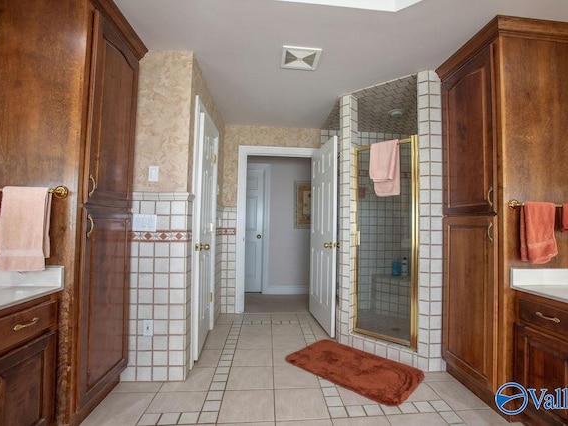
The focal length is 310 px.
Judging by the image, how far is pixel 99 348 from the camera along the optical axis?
1724mm

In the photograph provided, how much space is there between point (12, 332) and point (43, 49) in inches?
50.1

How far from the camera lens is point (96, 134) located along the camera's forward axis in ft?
5.34

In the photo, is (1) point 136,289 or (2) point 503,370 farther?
(1) point 136,289

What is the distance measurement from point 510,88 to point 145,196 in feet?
7.57

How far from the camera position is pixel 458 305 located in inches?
79.1

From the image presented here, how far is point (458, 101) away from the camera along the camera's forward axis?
6.67 feet

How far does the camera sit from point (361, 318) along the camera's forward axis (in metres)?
3.39

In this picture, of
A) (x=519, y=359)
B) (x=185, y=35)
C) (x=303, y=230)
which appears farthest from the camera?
(x=303, y=230)

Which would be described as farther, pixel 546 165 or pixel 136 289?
pixel 136 289

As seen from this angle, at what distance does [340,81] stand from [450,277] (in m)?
1.75

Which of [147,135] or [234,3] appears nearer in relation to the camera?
[234,3]

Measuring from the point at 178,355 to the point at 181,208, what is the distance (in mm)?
980

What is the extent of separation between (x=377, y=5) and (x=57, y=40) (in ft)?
5.35

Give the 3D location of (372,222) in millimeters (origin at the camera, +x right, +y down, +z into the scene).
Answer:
(1131, 126, 3881)

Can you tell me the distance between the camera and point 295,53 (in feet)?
6.99

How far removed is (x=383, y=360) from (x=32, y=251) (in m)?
2.30

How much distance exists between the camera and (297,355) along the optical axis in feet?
8.06

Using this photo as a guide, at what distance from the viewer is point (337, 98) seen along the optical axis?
290cm

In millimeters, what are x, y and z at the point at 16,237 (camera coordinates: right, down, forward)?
(-1163, 109, 1403)

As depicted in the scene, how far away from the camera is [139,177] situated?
213cm

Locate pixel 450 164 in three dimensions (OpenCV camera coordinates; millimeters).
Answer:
(1172, -343, 2123)

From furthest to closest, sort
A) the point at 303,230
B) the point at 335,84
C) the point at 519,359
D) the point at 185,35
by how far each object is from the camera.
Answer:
the point at 303,230, the point at 335,84, the point at 185,35, the point at 519,359
